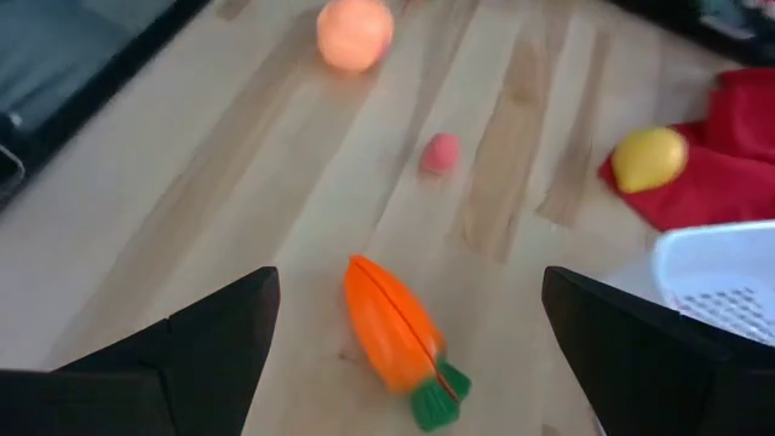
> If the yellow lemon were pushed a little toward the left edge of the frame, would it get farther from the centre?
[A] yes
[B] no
B
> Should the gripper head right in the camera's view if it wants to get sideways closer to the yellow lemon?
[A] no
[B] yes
B
